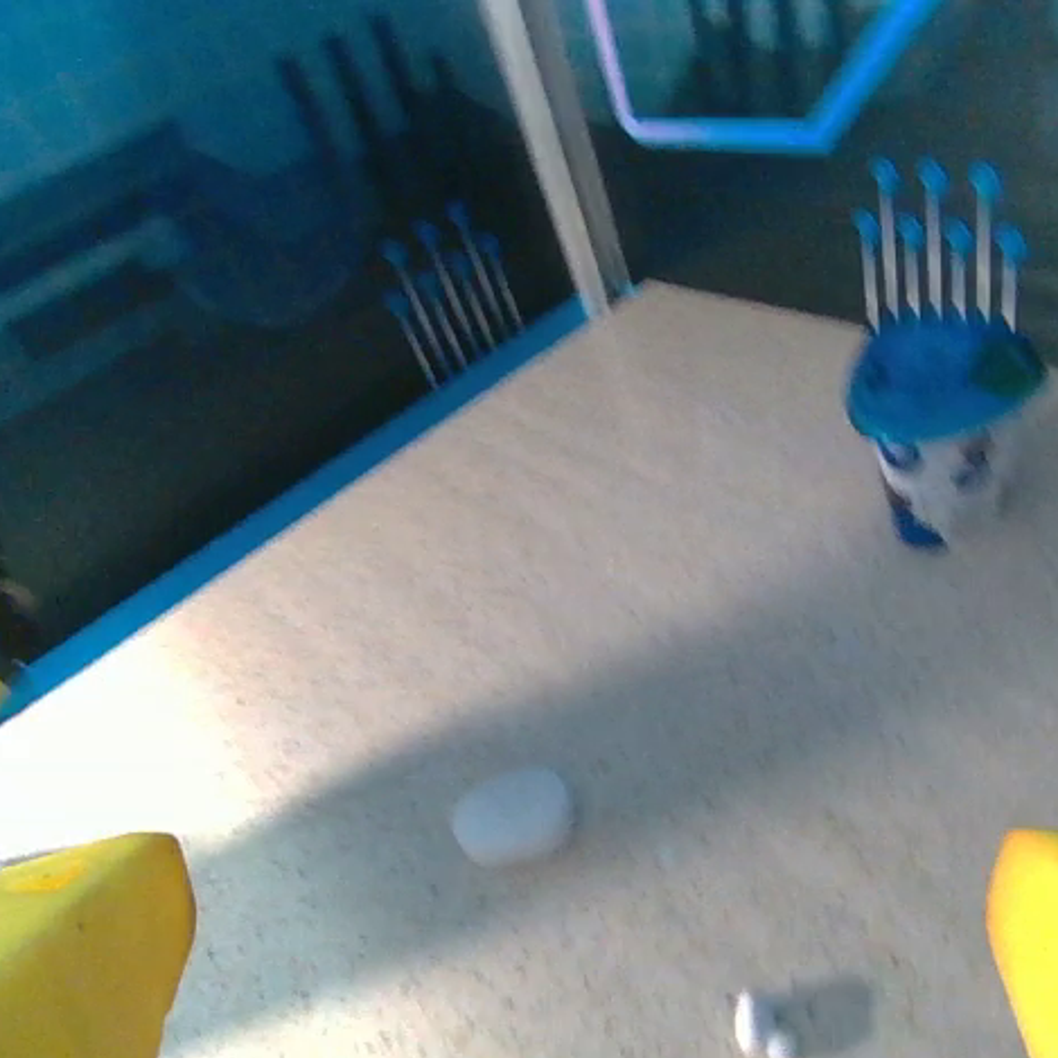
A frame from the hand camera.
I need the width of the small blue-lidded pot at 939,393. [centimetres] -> roughly 9.3 cm
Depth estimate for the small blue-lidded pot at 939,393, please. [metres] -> roughly 0.445 m
